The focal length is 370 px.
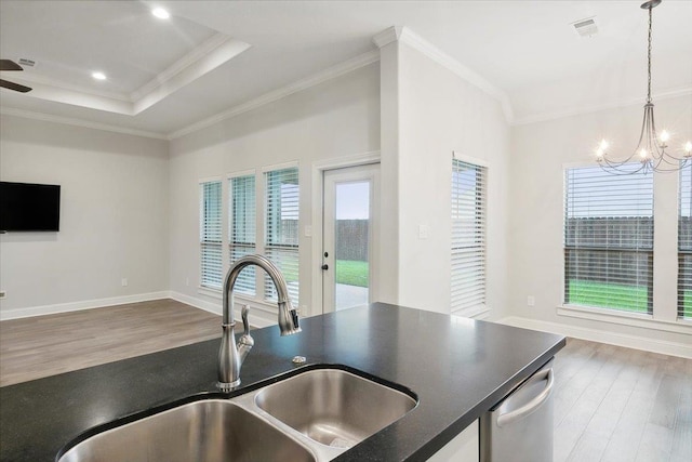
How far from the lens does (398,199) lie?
3.36 metres

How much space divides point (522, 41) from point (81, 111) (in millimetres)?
6090

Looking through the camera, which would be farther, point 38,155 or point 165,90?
point 38,155

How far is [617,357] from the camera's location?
3.93m

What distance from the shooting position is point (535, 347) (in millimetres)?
1377

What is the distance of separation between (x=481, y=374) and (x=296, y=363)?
0.58m

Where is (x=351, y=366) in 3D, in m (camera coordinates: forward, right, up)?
(1.20, 0.02, -0.43)

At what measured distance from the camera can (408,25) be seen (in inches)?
128

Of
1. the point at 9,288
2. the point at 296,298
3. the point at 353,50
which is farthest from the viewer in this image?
the point at 9,288

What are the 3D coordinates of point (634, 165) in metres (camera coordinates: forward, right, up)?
(4.27, 3.29, 0.75)

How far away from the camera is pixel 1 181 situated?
545 cm

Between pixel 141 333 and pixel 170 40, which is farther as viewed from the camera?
pixel 141 333

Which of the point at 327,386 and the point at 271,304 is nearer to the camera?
the point at 327,386

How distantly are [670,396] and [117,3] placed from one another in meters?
5.62

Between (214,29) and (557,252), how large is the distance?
465 centimetres

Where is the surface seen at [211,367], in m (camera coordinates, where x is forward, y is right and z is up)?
(1.17, -0.42, -0.43)

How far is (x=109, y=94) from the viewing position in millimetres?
5551

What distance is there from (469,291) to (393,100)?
240cm

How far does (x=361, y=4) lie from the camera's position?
2939 mm

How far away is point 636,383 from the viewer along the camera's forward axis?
327 centimetres

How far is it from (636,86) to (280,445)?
516 cm

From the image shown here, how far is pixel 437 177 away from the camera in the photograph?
151 inches

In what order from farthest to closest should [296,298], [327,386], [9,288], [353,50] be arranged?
[9,288] > [296,298] > [353,50] > [327,386]
